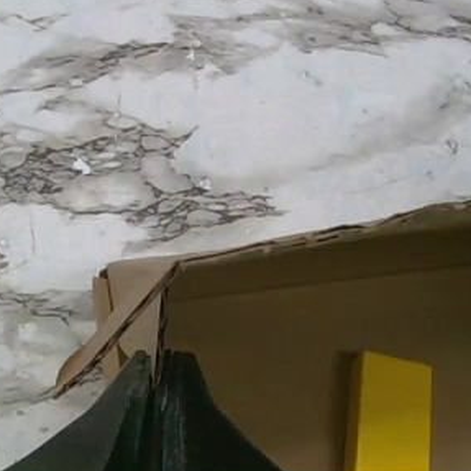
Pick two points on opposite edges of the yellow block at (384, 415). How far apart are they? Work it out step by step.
Actual size ≈ 3.1 cm
Edges: (350, 415), (430, 415)
Size in the image = 430 - 350 = 80 px
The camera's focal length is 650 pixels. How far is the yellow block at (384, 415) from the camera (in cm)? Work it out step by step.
Depth = focal length × actual size / size in the image = 650 × 3.1 / 80 = 25.2 cm
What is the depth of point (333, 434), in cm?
25.2
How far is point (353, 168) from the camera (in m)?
0.31
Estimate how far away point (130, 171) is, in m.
0.29
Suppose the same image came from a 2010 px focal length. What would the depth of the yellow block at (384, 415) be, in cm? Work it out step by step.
Depth = focal length × actual size / size in the image = 2010 × 3.1 / 80 = 77.9 cm
